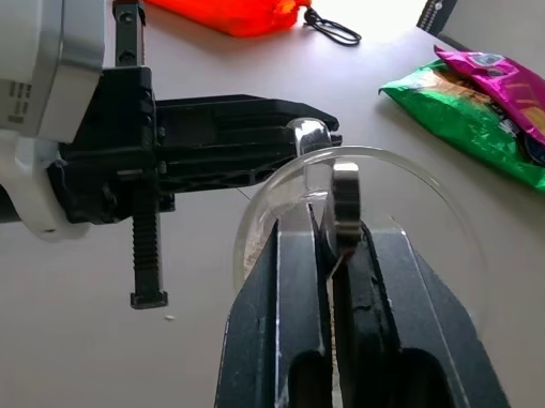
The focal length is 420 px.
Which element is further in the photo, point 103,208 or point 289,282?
point 103,208

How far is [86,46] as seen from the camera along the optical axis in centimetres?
9.9

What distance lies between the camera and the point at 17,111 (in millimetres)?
103

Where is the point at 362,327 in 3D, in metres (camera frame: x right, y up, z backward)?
(0.013, -0.018, -0.063)

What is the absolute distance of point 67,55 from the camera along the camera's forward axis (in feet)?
0.315

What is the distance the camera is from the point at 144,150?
137 millimetres

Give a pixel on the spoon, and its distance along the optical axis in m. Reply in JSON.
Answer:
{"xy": [345, 205], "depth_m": 0.071}

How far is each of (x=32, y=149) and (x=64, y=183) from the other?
0.059 ft

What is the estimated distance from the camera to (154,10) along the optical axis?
42.9cm

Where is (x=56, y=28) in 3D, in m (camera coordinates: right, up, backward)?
(-0.049, 0.039, -0.094)

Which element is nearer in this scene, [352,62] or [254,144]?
[254,144]

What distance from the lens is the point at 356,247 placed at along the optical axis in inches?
2.93

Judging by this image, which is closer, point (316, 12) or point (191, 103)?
point (191, 103)

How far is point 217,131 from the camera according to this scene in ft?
0.500

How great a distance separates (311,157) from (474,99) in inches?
12.91

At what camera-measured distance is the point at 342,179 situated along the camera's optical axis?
0.236 ft

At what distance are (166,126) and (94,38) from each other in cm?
5.2

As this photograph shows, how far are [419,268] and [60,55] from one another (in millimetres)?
89
